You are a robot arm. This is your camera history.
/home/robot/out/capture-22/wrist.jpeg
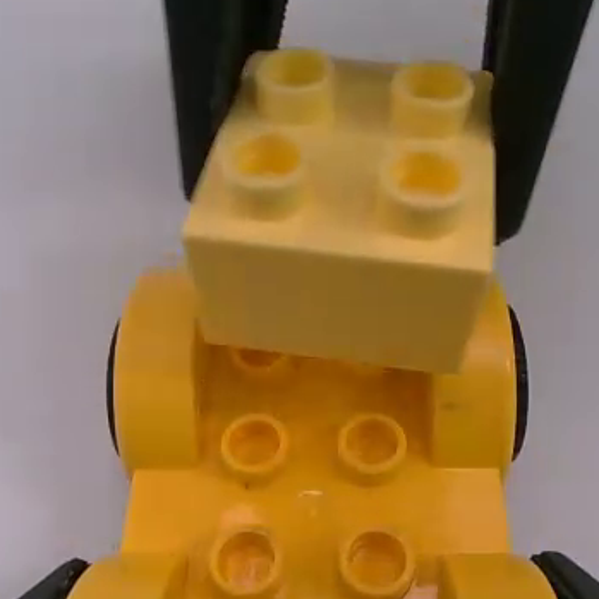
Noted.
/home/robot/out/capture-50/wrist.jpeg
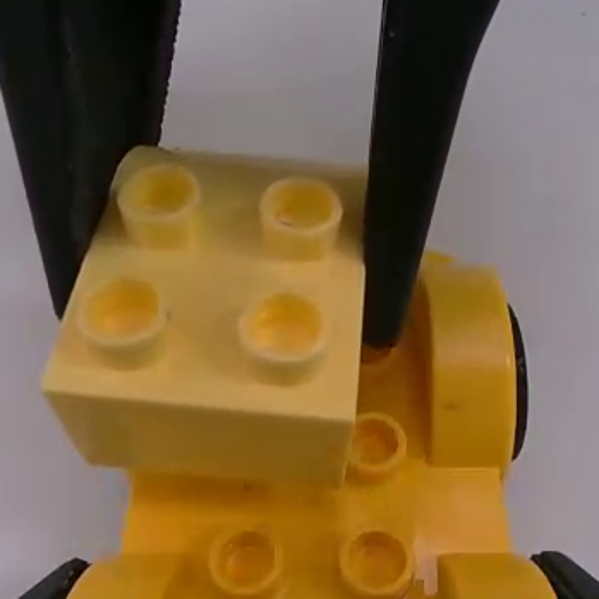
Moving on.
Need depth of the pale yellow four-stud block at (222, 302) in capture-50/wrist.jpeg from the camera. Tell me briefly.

7.5 centimetres.

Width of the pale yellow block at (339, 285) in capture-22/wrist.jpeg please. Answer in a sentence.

I'd estimate 3.2 centimetres.

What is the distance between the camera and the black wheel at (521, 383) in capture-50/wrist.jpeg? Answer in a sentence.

Its depth is about 9.6 centimetres.

